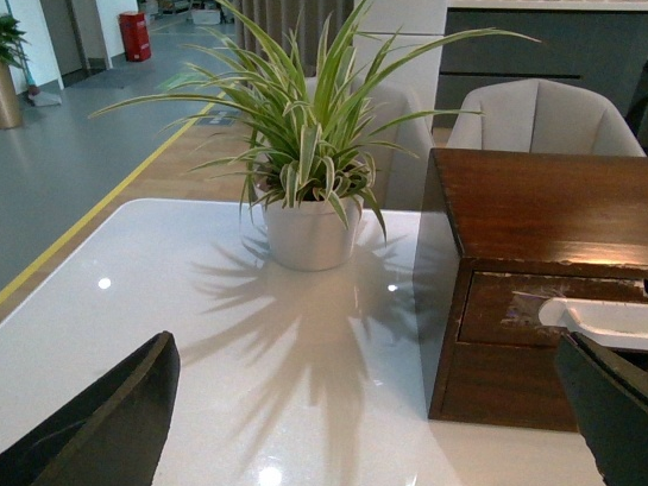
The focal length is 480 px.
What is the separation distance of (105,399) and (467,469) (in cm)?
45.8

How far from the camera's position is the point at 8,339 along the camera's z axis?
0.611m

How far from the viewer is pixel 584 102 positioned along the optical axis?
111.5 cm

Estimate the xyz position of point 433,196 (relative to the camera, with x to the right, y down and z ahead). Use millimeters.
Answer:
(128, -54, 560)

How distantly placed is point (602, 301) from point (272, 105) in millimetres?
462

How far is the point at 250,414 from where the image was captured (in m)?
0.511

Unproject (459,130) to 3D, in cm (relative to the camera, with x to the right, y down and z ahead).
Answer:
(31.7, -26.4, 111.6)

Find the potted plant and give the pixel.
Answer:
(310, 226)

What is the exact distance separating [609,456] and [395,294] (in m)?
0.620

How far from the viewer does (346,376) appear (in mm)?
561

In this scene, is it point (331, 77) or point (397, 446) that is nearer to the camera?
point (397, 446)

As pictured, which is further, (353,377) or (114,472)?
(353,377)

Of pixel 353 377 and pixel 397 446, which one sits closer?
pixel 397 446

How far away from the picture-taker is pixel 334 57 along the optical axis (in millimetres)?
658

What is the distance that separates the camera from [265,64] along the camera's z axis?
652 millimetres

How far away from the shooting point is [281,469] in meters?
0.453

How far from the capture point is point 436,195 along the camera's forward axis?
530mm

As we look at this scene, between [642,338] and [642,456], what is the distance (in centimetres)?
35.3
